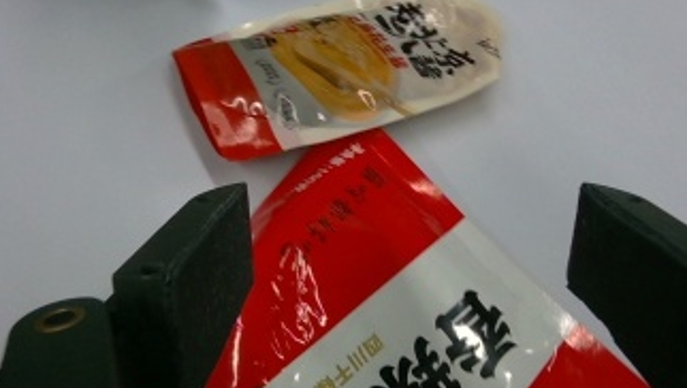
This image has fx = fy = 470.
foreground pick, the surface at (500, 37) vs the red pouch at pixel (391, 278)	red pouch at pixel (391, 278)
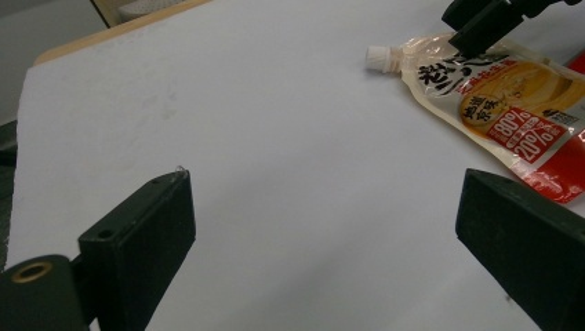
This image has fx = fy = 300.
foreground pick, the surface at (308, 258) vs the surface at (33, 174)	surface at (308, 258)
